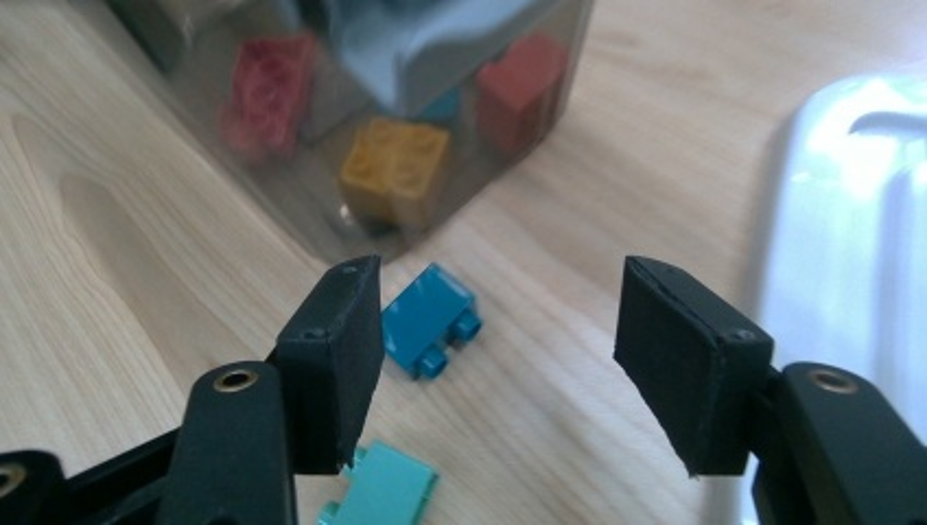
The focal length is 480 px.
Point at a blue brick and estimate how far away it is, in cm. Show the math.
Position in the image: (433, 320)
Endpoints: (394, 360), (463, 287)
Apparent size = √((463 − 394)² + (360 − 287)²) = 100 px
Real size ≈ 3.1 cm
Distance = focal length × real size / apparent size = 480 × 3.1 / 100 = 14.9 cm
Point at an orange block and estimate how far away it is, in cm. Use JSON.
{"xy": [390, 180], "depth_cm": 13.5}
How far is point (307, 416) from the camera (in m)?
0.07
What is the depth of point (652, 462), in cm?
13.6
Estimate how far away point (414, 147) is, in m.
0.13
